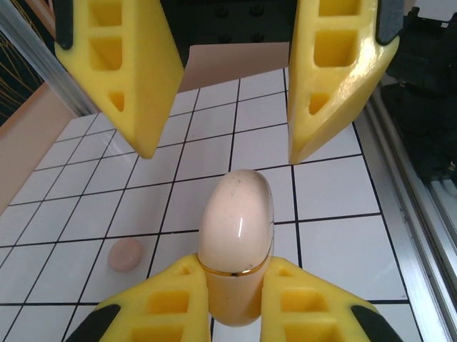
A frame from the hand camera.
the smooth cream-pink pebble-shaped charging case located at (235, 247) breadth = 22 millimetres.
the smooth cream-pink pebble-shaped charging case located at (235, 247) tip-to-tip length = 49 millimetres.
